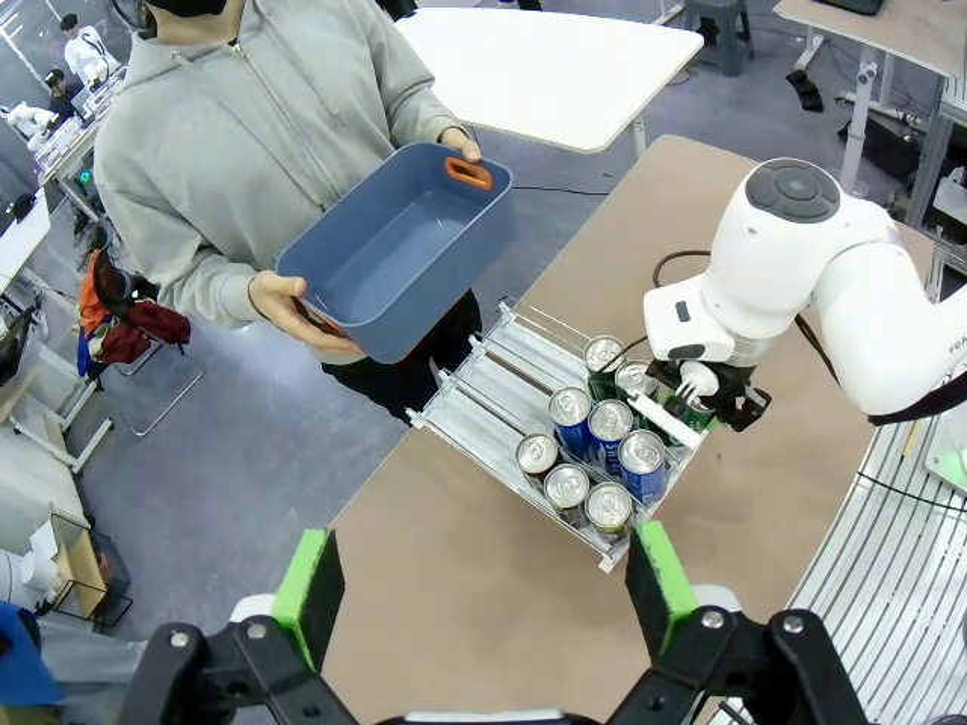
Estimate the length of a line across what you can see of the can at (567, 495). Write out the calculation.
True size ≈ 4.4 cm
Endpoints: (546, 493), (585, 497)
Apparent size = √((585 − 546)² + (497 − 493)²) = 39 px
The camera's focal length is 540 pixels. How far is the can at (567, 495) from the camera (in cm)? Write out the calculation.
Distance from the camera = focal length × true size / apparent size = 540 × 4.4 / 39 = 60.9 cm
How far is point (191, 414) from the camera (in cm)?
227.0
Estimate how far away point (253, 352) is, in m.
2.340
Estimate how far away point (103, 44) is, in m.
2.720
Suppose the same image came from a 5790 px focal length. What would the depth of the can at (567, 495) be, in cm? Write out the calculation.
Distance from the camera = focal length × true size / apparent size = 5790 × 4.4 / 39 = 653.2 cm
